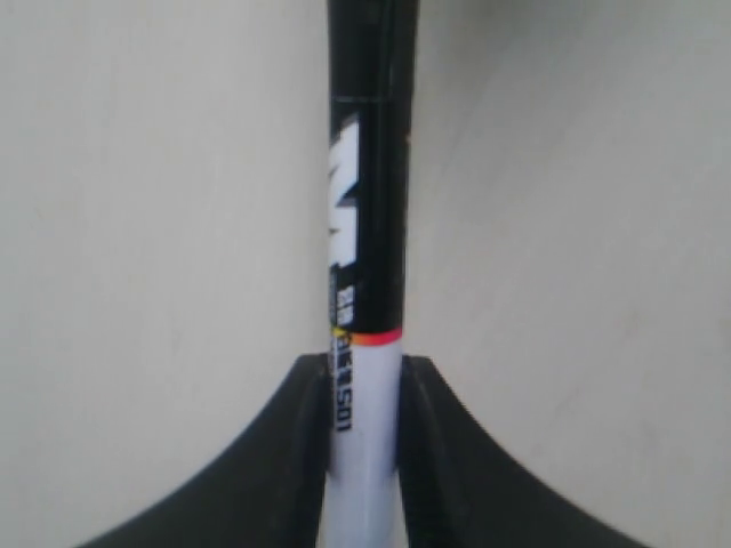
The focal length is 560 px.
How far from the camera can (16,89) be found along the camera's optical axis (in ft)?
0.64

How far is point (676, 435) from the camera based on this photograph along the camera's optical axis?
120 millimetres

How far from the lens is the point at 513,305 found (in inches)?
5.10

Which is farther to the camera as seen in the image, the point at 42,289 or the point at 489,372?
the point at 42,289

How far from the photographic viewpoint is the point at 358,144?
86 millimetres

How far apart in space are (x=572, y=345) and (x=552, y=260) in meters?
0.02

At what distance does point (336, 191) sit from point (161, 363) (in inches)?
5.55

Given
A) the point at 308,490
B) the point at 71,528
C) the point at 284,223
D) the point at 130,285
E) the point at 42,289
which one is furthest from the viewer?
the point at 71,528

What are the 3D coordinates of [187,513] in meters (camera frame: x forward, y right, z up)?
(0.064, -0.020, -0.030)

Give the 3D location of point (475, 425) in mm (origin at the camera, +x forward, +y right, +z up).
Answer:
(90, 18, -28)

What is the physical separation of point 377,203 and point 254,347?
0.10 metres

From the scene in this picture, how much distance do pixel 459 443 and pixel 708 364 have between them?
0.205 ft

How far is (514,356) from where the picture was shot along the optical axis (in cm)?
13.3

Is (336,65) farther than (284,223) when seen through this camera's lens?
No

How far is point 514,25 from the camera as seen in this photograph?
112 mm

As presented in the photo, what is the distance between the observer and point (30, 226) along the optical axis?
0.713 feet

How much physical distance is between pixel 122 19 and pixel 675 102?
0.14 meters

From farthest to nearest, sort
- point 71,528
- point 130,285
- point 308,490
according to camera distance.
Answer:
point 71,528
point 130,285
point 308,490

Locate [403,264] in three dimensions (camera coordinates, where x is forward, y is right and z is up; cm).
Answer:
(9.6, 0.7, -0.3)

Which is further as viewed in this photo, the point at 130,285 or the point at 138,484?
the point at 138,484

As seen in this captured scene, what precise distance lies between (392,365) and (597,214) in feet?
0.17

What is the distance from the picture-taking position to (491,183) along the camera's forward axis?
0.12m

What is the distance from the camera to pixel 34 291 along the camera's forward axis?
0.753 ft
